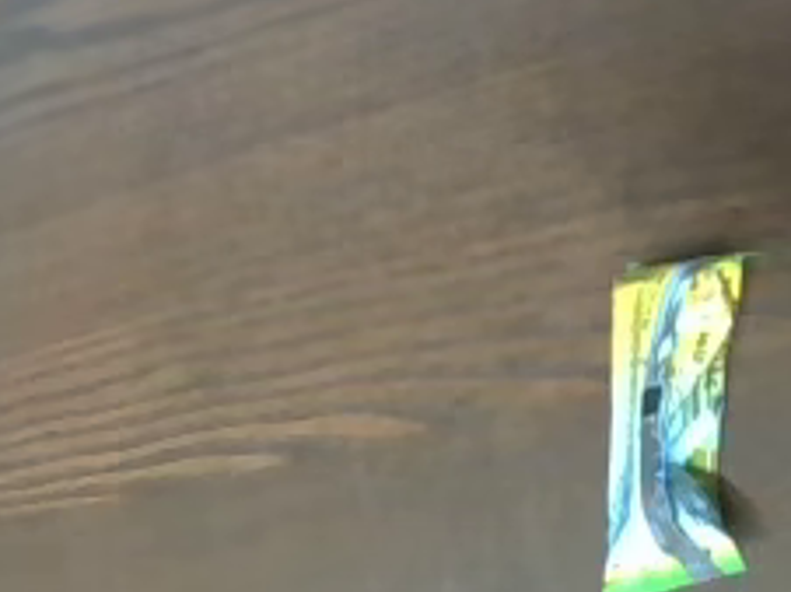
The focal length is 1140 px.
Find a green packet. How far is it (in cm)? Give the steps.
Location: (673, 548)
Opposite edges: (673, 264), (673, 586)
Span in the image = 586 - 264 = 322 px
Actual span: about 11.0 cm
Distance = focal length * actual span / span in the image = 1140 * 11.0 / 322 = 38.9 cm
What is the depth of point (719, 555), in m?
0.370
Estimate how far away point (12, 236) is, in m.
0.545
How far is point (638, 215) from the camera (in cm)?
43.3
